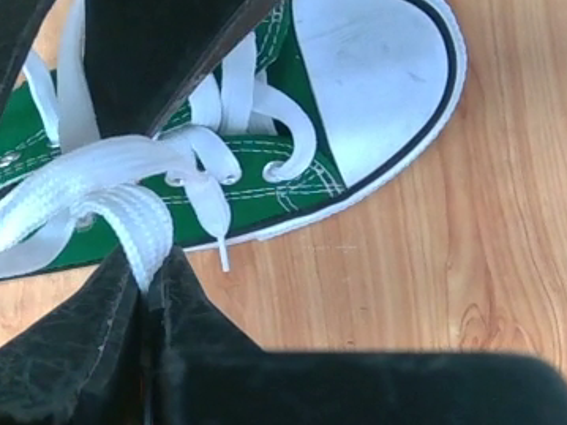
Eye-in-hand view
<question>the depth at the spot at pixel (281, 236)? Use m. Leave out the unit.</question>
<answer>0.284</answer>
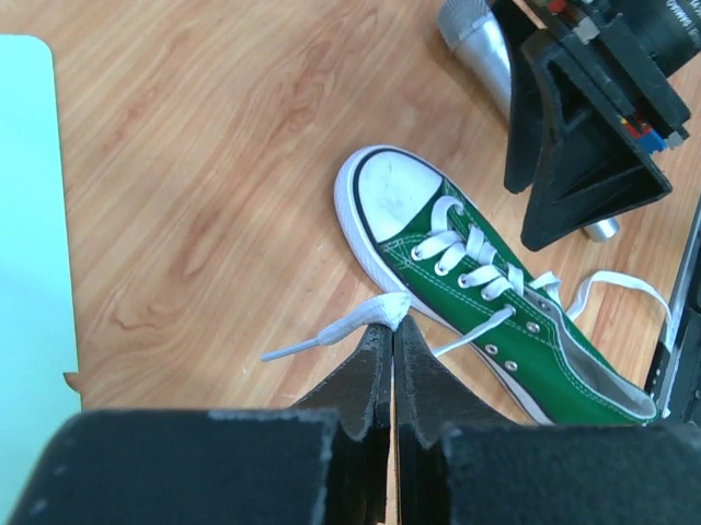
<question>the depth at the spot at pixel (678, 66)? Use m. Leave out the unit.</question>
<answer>0.197</answer>
